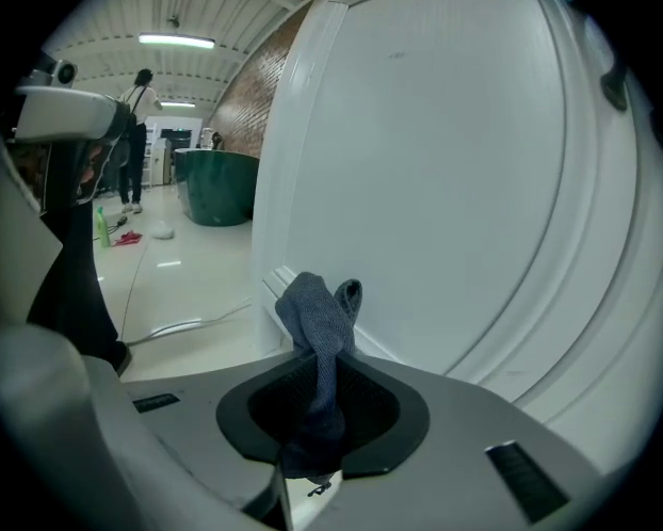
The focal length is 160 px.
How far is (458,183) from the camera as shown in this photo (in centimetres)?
7.3

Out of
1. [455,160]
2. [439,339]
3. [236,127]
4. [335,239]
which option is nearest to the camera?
[455,160]

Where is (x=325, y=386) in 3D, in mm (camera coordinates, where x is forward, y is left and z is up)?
(89, 3, -78)

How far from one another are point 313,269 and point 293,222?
0.06 metres

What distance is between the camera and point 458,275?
8.2cm

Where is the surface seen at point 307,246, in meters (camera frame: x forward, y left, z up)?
(0.170, 0.026, 0.020)

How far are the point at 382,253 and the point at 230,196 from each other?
1311 millimetres

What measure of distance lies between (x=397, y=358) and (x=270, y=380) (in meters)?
0.10

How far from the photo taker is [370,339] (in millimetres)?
133

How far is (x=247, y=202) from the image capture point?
1208mm

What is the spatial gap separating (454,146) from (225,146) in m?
3.32

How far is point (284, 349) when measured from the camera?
0.38 metres

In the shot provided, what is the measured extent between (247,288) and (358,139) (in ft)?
1.97

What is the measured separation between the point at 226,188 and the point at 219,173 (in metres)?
0.12

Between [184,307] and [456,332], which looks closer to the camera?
[456,332]

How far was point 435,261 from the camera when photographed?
0.296ft

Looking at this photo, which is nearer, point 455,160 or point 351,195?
point 455,160

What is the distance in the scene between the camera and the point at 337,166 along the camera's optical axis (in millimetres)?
127

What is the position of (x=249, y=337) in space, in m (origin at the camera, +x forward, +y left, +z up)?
(0.392, 0.224, -0.199)

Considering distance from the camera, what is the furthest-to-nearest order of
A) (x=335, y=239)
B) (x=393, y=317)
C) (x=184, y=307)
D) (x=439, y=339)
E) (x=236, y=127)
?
1. (x=236, y=127)
2. (x=184, y=307)
3. (x=335, y=239)
4. (x=393, y=317)
5. (x=439, y=339)

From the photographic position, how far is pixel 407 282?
105mm

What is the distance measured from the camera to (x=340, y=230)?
137mm

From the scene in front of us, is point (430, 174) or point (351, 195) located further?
point (351, 195)
